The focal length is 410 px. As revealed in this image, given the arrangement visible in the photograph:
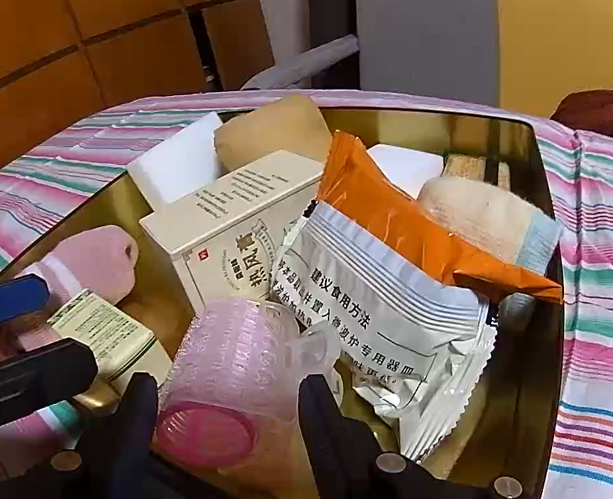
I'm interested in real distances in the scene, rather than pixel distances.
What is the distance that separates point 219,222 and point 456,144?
0.193 metres

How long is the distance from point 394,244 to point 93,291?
16.2 cm

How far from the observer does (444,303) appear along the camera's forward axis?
0.396ft

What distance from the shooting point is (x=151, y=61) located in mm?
1009

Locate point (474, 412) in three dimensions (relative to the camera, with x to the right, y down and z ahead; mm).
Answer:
(76, 68, 157)

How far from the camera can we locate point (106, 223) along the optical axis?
26.3cm

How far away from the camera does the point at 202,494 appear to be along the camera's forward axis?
132mm

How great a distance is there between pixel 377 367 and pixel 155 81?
113.8 centimetres

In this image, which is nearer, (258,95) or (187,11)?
(258,95)

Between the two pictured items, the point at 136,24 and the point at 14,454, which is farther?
the point at 136,24

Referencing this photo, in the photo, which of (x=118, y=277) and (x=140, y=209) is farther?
(x=140, y=209)

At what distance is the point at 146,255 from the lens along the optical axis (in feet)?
0.736

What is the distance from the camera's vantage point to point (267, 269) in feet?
0.658

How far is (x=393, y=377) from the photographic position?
13.3cm

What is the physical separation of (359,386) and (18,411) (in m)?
0.113

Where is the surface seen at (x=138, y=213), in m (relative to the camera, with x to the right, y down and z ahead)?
(-0.125, -0.029, 0.287)

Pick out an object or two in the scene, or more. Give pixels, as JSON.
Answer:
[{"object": "pink textured plastic cup", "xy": [228, 380]}]

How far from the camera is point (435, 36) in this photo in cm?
85.8
